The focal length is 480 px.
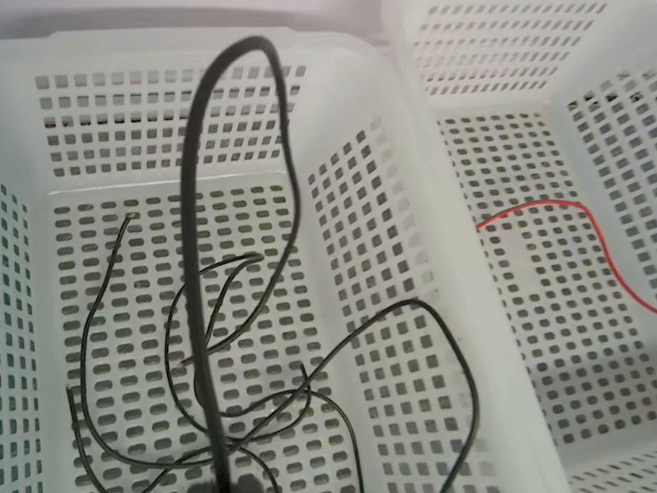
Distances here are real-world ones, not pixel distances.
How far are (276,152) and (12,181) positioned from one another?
0.594 feet

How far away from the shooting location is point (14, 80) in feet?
0.76

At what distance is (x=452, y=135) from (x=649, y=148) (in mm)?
143

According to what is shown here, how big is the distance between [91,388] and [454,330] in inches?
8.16

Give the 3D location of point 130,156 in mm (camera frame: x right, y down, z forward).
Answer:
(-133, -57, 308)

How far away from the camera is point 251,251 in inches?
13.45

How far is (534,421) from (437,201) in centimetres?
10.9

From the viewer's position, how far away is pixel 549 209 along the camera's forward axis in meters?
0.46

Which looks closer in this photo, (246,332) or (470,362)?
(470,362)

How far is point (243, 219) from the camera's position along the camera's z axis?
0.35 m

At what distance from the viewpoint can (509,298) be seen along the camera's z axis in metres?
0.41

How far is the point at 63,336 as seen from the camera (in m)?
0.28

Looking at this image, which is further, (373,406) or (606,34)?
(606,34)

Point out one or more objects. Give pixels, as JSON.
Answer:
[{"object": "black cable", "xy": [191, 229]}, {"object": "red cable", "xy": [636, 298]}]

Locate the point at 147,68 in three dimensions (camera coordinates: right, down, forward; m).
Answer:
(-0.103, -0.096, 0.262)

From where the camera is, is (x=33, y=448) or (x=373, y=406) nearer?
(x=33, y=448)

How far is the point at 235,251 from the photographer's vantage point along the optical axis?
33.7 centimetres

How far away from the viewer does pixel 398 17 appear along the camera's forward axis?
334mm
